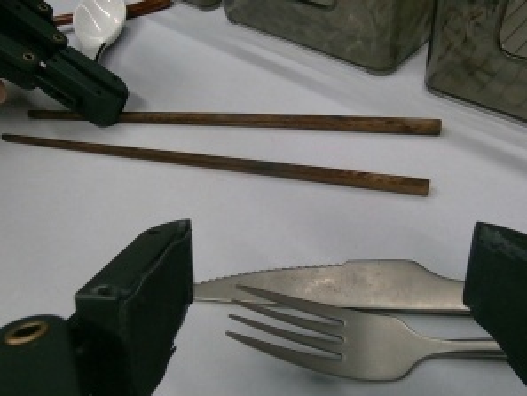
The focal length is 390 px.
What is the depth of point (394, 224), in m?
0.158
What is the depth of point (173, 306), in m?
0.079
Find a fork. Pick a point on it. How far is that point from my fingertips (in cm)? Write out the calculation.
Where the fingertips would meet: pixel (321, 235), depth ~ 11.2 cm
Fork: pixel (375, 348), depth ~ 12.8 cm
Ahead = object depth - fingertip depth = 12.8 - 11.2 = 1.6 cm
Right of the fingertips ~ 1.9 cm
Down from the fingertips ~ 3.9 cm
Distance = sqrt(ahead**2 + right**2 + down**2) = sqrt(1.6**2 + 1.9**2 + 3.9**2) = 4.6 cm
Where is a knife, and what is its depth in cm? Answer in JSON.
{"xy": [364, 285], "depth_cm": 14.3}
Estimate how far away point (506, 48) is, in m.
0.168
